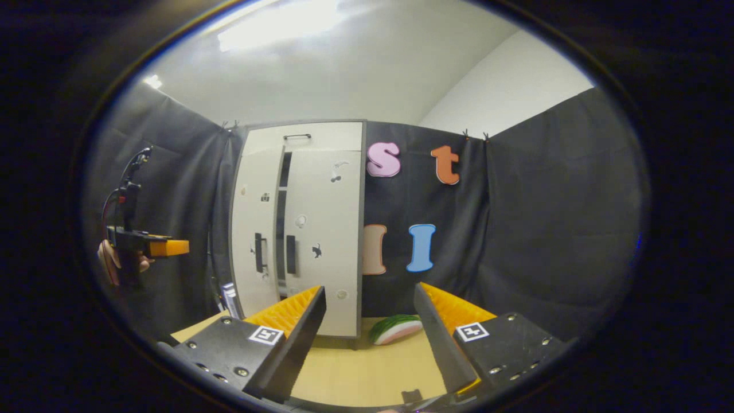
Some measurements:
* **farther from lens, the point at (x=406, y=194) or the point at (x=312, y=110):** the point at (x=312, y=110)
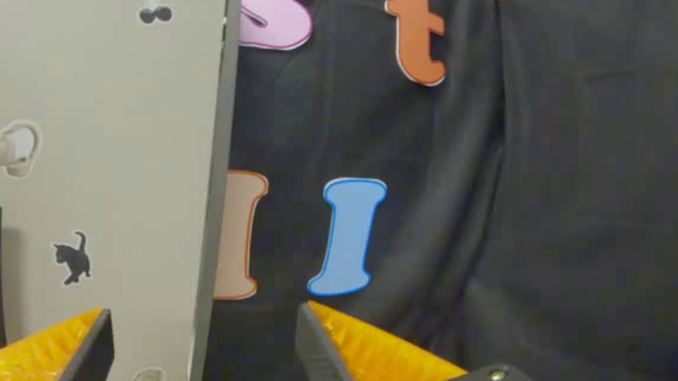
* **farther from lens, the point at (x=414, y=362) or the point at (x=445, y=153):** the point at (x=445, y=153)
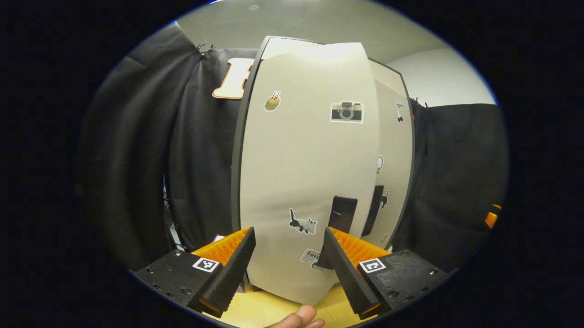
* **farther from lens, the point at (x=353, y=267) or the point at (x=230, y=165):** the point at (x=230, y=165)
